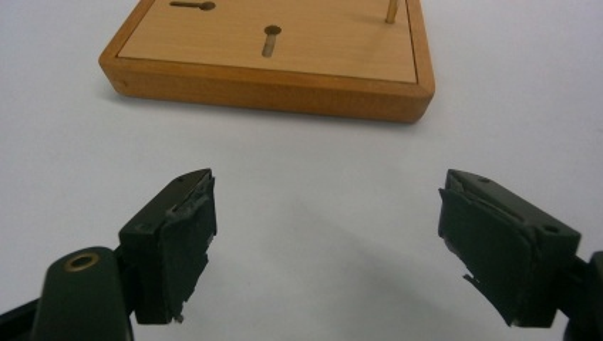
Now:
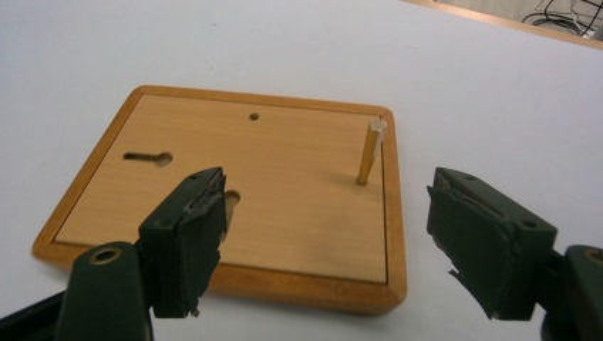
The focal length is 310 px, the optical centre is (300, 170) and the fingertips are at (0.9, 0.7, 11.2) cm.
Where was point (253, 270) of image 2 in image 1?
[299, 74]
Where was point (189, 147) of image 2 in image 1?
out of view
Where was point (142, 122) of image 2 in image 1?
out of view
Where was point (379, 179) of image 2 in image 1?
[404, 20]
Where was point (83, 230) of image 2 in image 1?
[142, 50]
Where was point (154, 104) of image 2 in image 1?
out of view
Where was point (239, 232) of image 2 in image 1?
[283, 50]
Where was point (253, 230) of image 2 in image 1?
[295, 50]
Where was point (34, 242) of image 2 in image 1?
[100, 55]
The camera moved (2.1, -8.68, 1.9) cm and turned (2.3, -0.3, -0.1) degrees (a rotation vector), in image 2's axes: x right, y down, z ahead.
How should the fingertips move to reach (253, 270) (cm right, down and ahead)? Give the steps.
Match in image 1: (299, 74)
Lens distortion: small
Corrected for the turn = (299, 74) rotated by (-2.3, 0.3, 0.1) degrees = (301, 87)
Shift in y = 87 - 270 = -183 px
Pixels from centre = 87 - 170 = -83 px
Depth = (focal length * move down - pixels from centre * move ahead) / shift = (310 * (-8.68) - (-83) * 1.9) / (-183) = (-2690.8 - (-157.7)) / (-183) = -2533.1 / (-183) = 13.8 cm
Right of the camera = (x - centre x) * depth / focal length = (253 - 300) * 13.8 / 310 = -2.1 cm
Down from the camera = (y - centre y) * depth / focal length = (270 - 170) * 13.8 / 310 = 4.5 cm
Offset = (right, down, depth) - fingertips = (-2.1, 4.5, 13.8) - (0.9, 0.7, 11.2) = (-3.0, 3.8, 2.6) cm
Is that point where the fingertips would close? no
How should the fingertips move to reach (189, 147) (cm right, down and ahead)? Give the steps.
Match in image 1: out of view, so can't triangulate
Depth ≈ 17.8 cm
Right of the camera = (x - centre x) * depth / focal length = (189 - 300) * 17.8 / 310 = -6.4 cm
Down from the camera = (y - centre y) * depth / focal length = (147 - 170) * 17.8 / 310 = -1.3 cm
Offset = (right, down, depth) - fingertips = (-6.4, -1.3, 17.8) - (0.9, 0.7, 11.2) = (-7.3, -2.0, 6.6) cm
Is that point where the fingertips would close? no
